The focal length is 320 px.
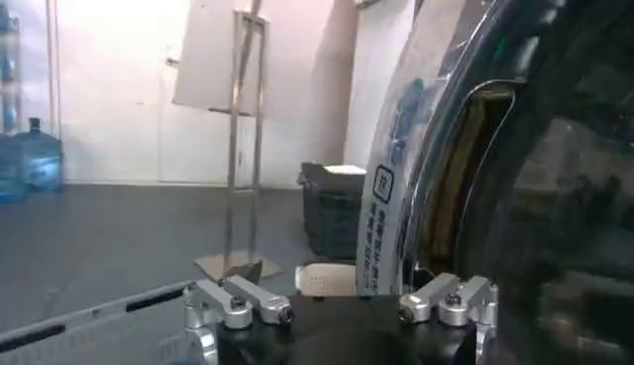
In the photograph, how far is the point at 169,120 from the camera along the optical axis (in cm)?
296.7

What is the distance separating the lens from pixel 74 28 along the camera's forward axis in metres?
2.496

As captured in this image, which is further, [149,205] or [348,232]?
[149,205]

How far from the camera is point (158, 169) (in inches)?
119.50

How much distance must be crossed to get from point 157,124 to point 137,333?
264.6cm

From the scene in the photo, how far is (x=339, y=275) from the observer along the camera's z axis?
3.454ft

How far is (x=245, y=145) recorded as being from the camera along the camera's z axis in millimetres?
3121

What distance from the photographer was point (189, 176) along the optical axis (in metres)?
3.158

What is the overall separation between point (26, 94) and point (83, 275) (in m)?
2.070

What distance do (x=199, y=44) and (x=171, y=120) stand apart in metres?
2.023

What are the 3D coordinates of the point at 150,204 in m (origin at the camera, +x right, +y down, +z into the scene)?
(-1.240, 0.128, 2.355)

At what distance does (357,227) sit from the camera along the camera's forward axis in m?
1.679

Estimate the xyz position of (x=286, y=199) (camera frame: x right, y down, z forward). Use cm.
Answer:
(-30.0, 11.6, 301.5)

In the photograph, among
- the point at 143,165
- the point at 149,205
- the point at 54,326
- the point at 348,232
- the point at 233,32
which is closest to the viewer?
the point at 54,326

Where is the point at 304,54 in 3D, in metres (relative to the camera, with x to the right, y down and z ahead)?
(-0.066, -0.603, 1.461)

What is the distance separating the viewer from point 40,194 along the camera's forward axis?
2280mm

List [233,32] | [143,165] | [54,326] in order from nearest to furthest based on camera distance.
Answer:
[54,326], [233,32], [143,165]

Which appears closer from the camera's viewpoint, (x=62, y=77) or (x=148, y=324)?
(x=148, y=324)

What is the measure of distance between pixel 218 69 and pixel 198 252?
0.863 metres

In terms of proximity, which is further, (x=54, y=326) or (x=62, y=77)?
(x=62, y=77)

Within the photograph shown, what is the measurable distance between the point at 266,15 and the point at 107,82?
2.118 meters

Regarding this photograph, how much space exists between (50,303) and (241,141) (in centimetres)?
229.5

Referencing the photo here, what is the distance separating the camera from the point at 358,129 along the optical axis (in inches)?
75.47
